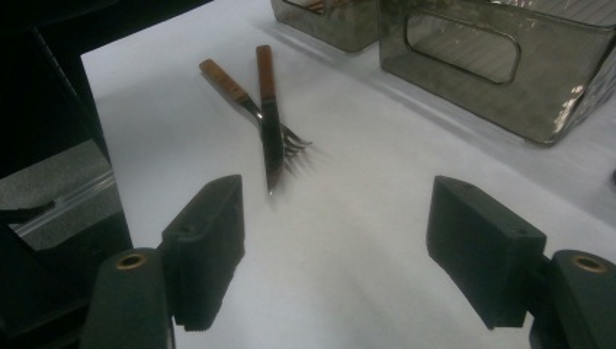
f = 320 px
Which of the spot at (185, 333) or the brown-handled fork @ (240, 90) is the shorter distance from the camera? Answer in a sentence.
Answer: For the spot at (185, 333) versus the brown-handled fork @ (240, 90), closer to the camera is the spot at (185, 333).
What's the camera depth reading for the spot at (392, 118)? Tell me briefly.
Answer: From the lens, the spot at (392, 118) is about 238mm away.
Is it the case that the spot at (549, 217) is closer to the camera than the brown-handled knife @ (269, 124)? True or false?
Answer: True.
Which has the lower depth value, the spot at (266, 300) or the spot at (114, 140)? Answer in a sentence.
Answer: The nearer to the camera, of the spot at (266, 300) and the spot at (114, 140), is the spot at (266, 300).
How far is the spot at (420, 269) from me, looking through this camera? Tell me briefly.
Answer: The spot at (420, 269) is at a depth of 163mm.
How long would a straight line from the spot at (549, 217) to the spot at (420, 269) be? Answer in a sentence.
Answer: A string stretched from the spot at (549, 217) to the spot at (420, 269) would measure 76mm.
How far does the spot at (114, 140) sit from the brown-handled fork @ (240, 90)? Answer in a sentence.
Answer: Measured point to point, the brown-handled fork @ (240, 90) and the spot at (114, 140) are 127mm apart.
